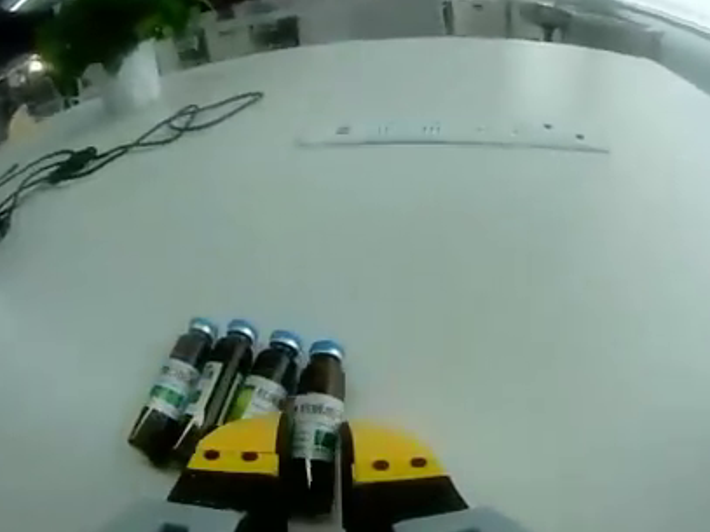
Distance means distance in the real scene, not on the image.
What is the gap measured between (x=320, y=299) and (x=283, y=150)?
0.187 meters

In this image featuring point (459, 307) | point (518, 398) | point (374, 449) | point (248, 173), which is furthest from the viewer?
point (248, 173)

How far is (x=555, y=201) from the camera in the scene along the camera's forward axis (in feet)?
0.725

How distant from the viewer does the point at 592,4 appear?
4.105ft

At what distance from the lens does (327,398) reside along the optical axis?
0.130 meters

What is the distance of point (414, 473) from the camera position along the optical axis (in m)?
0.072

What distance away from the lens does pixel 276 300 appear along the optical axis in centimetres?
18.7

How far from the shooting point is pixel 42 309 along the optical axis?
196 mm

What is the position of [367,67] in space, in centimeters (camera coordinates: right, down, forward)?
(2.4, -31.2, 52.1)

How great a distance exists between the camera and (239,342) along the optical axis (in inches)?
5.89

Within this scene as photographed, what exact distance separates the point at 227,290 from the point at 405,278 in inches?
3.82

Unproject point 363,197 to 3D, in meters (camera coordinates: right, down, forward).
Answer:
(0.006, -0.046, 0.248)

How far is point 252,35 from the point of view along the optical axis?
3442mm

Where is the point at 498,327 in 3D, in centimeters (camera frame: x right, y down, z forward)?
(6.6, 2.9, 15.9)

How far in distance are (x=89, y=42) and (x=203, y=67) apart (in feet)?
1.254

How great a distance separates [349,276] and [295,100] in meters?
0.330

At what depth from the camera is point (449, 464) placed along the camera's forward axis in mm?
118

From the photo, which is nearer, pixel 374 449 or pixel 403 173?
pixel 374 449

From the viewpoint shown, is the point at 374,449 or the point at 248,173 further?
the point at 248,173

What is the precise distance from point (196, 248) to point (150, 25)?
0.545 m

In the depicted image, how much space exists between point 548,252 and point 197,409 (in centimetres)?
19.1

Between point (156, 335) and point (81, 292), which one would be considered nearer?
point (156, 335)

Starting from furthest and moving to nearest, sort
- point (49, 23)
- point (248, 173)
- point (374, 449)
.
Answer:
point (49, 23) > point (248, 173) > point (374, 449)
